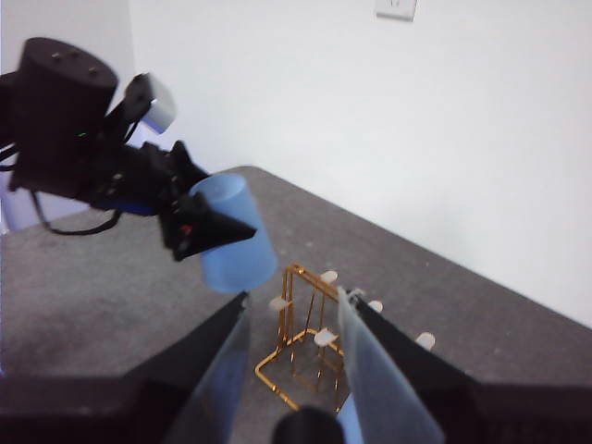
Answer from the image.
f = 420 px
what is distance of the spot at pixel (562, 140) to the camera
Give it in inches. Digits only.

27.4

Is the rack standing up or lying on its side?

The rack is standing up.

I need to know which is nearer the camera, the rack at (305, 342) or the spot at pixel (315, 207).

rack at (305, 342)

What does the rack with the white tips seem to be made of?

Metal wire or rods

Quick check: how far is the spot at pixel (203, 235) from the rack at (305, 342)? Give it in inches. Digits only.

14.2

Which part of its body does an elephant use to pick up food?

An elephant uses its trunk to pick up food.

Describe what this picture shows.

A black robot arm holds a blue cup near a gold-coloured rack with white tips on a dark grey surface, with a pale wall behind.

